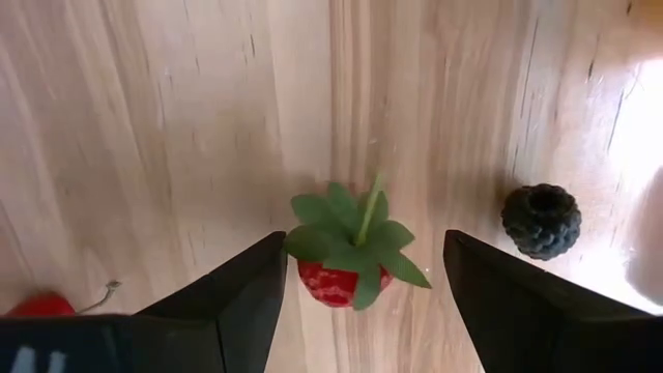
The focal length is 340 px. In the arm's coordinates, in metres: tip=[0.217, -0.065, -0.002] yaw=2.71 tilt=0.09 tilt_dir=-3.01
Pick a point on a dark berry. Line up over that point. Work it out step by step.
Dark berry: pixel (541, 220)
Where the gripper would land: (369, 241)
Gap right in the image: about 0.052 m
Gap up in the image: about 0.009 m
Image right, in the arm's axes = (cos(yaw), sin(yaw)) = (cos(2.71), sin(2.71)) = (-0.908, 0.418)
Image up, in the arm's axes = (-sin(yaw), cos(yaw)) = (-0.418, -0.908)
Move = gap right * image right + gap up * image up = 0.052 * (-0.908, 0.418) + 0.009 * (-0.418, -0.908) = (-0.051, 0.014) m
New position = tip + move = (0.217, -0.065) + (-0.051, 0.014) = (0.166, -0.051) m
Length of the move = sqrt((-0.051)^2 + 0.014^2) = 0.053 m
Already lined up (within 0.02 m)? 0.053 >= 0.02, so no
